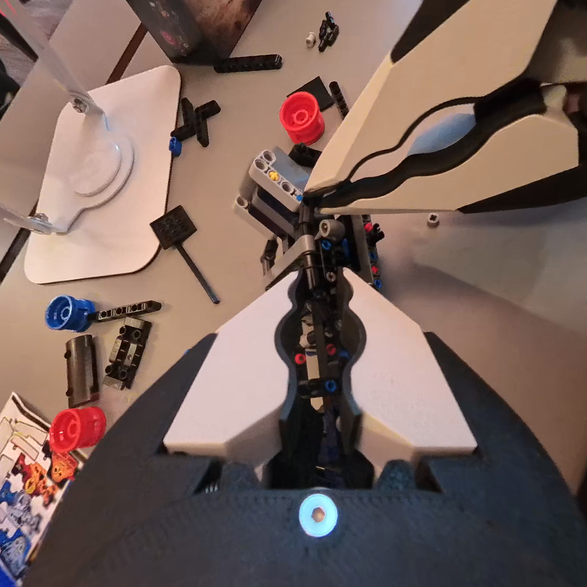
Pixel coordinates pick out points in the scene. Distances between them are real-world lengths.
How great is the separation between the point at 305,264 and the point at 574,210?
0.168 meters

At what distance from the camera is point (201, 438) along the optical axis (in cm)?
6.6

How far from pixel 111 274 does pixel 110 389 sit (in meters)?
0.101

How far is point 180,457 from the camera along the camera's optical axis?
2.48 inches

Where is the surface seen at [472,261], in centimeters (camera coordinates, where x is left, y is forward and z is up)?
(-11.4, 18.3, 2.0)

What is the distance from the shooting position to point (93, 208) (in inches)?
12.69

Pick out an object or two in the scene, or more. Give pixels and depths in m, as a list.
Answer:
- red wheel hub (302, 118): 0.245 m
- table (488, 275): 0.177 m
- half-built lego model (327, 251): 0.144 m
- blue hub (65, 312): 0.285 m
- instruction booklet (0, 491): 0.274 m

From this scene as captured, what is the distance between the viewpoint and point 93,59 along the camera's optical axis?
40.1 cm

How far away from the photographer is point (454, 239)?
191mm

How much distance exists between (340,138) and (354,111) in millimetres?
11

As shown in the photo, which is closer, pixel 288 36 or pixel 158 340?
pixel 158 340

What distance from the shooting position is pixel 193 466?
6.1 cm

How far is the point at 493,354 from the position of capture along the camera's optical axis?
0.166m

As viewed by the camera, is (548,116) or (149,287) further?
(149,287)

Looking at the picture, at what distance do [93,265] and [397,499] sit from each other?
0.328 m

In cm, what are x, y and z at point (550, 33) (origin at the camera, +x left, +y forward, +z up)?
(-8.0, 9.0, 8.1)

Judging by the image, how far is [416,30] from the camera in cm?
9.0

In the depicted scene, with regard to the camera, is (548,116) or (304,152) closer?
(548,116)
